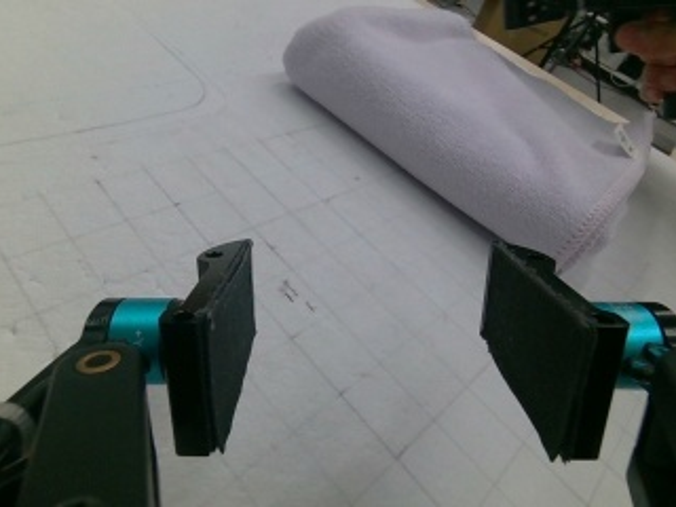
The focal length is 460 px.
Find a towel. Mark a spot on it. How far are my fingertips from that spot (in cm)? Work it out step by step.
Where the fingertips would meet: pixel (367, 279), depth ≈ 11.2 cm
Towel: pixel (470, 117), depth ≈ 21.7 cm
Ahead = object depth − fingertip depth = 21.7 − 11.2 = 10.5 cm
Right of the fingertips ≈ 5.9 cm
Down from the fingertips ≈ -7.1 cm
Total distance = √(ahead² + right² + down²) = √(10.5² + 5.9² + (-7.1)²) = 14.0 cm
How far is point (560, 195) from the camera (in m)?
0.191
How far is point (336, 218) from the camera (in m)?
0.196
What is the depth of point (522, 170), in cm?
20.0
